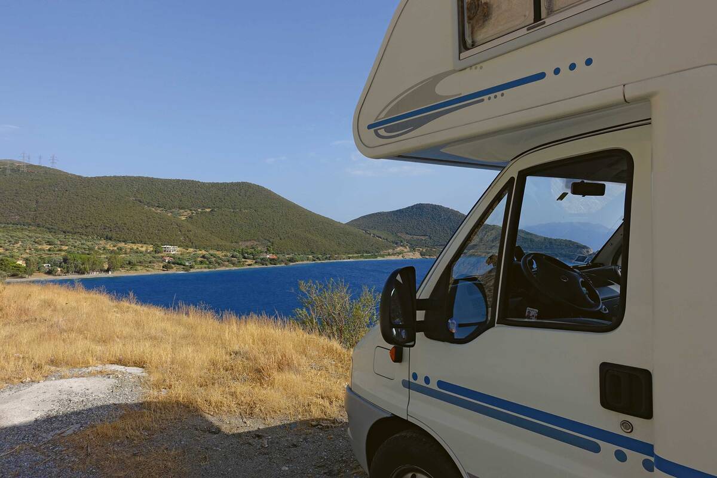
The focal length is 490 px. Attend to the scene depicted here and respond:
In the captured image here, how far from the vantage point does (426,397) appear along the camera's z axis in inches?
89.6

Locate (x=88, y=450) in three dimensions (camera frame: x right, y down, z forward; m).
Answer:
(-2.46, 1.92, 4.43)

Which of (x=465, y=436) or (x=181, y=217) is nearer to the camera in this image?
(x=465, y=436)

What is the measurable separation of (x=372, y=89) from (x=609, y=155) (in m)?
1.28

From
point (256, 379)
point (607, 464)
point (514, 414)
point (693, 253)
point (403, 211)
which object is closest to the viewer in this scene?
point (693, 253)

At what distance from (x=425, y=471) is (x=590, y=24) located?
1964 mm

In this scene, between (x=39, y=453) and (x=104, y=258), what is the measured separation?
42.9m

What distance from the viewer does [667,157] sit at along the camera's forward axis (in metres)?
1.32

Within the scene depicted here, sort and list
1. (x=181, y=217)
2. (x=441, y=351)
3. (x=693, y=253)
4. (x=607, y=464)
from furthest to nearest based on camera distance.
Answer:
(x=181, y=217), (x=441, y=351), (x=607, y=464), (x=693, y=253)

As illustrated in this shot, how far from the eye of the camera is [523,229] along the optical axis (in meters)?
2.08

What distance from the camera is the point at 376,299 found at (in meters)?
11.6

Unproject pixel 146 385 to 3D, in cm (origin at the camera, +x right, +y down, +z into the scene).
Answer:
(-273, 188, 627)

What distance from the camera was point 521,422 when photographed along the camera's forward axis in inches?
70.6

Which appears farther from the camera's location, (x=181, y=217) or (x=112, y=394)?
(x=181, y=217)

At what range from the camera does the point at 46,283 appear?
17016 mm

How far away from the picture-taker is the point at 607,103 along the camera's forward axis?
4.86 feet

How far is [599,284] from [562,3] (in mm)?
1356

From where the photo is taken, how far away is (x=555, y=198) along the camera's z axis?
2.12 meters

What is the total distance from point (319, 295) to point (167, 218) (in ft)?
196

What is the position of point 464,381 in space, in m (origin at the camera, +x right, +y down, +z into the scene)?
(0.44, 0.60, 2.04)

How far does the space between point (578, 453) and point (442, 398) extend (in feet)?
2.19

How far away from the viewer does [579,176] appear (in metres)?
2.01

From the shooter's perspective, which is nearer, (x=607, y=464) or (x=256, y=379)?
(x=607, y=464)
